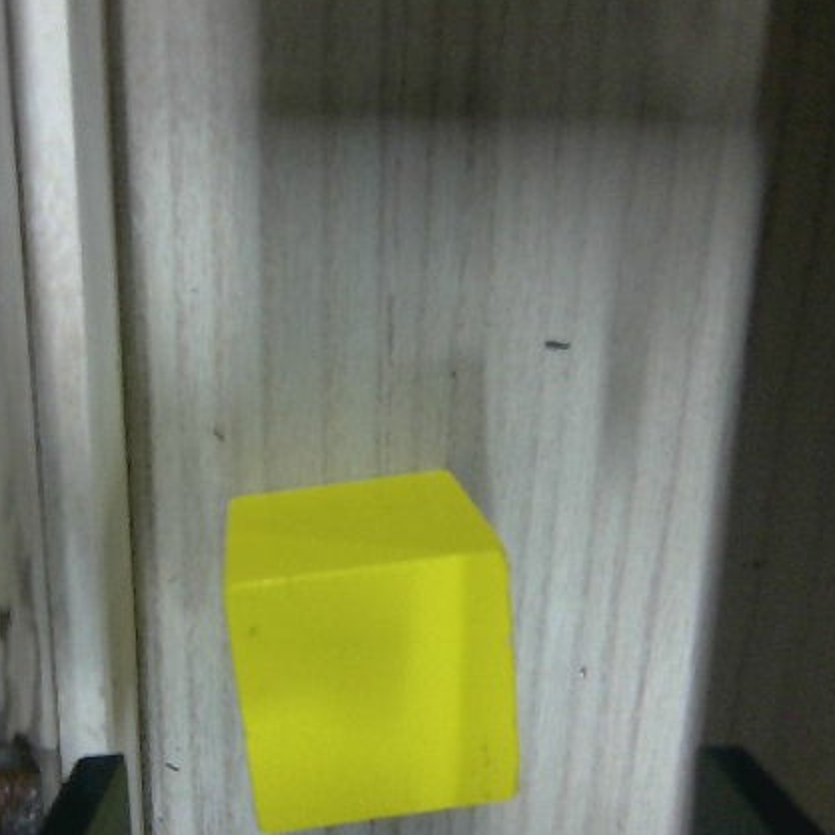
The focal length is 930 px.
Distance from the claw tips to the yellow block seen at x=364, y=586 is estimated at 3.3 cm.
